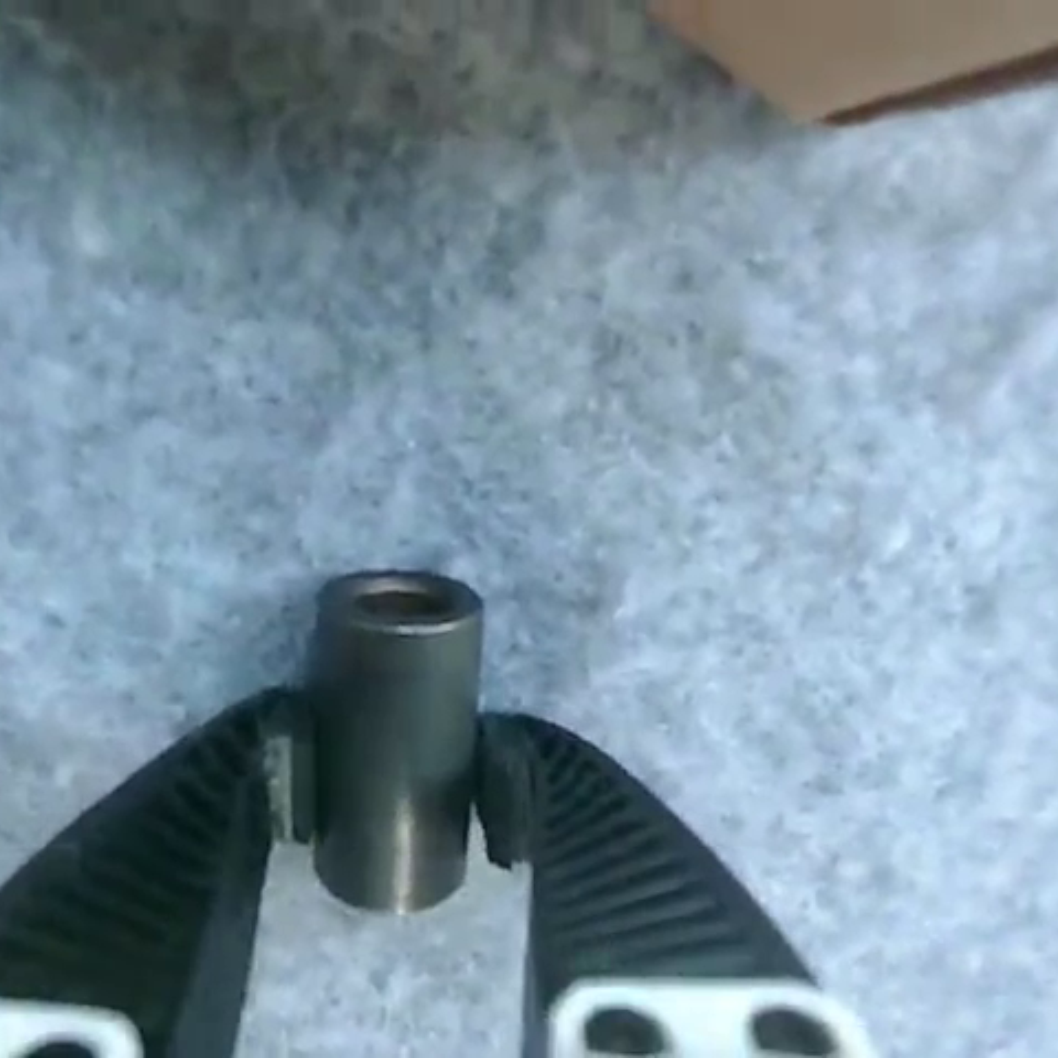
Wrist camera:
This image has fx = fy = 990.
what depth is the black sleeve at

4.1 in

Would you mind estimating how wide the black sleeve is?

0.7 in

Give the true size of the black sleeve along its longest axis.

1.5 in

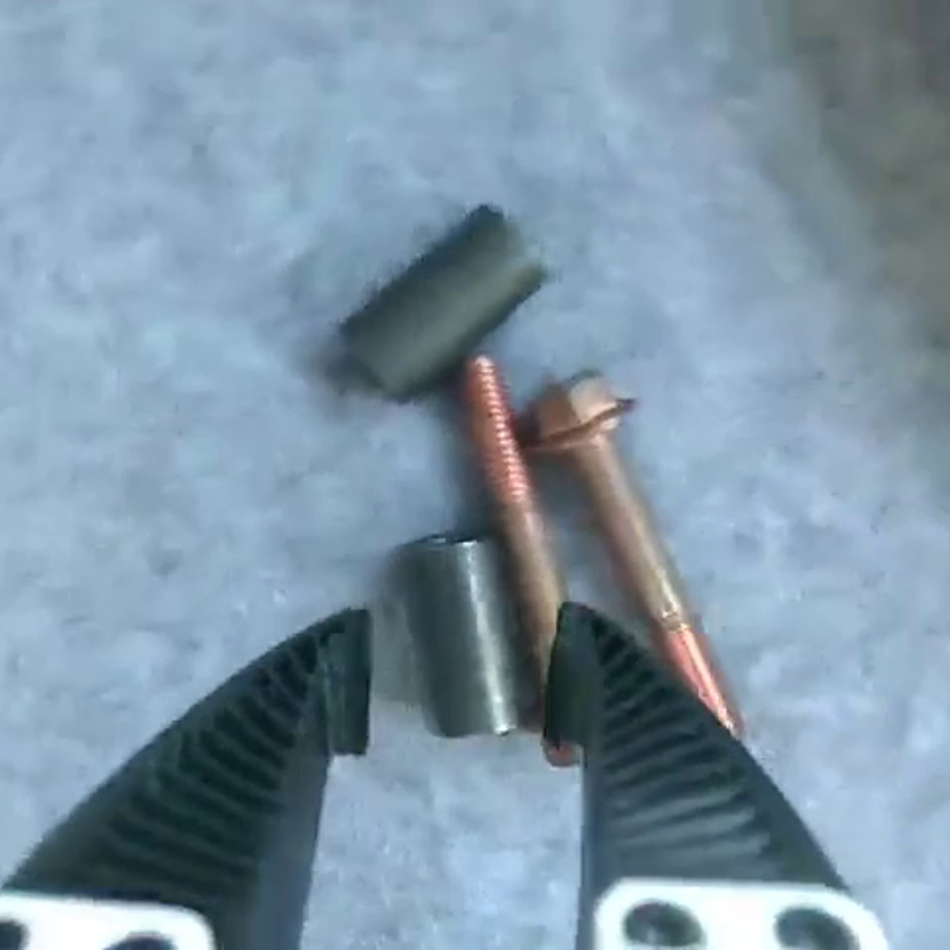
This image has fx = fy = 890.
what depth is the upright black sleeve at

6.2 in

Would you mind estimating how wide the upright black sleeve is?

0.8 in

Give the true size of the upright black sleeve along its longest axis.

1.4 in

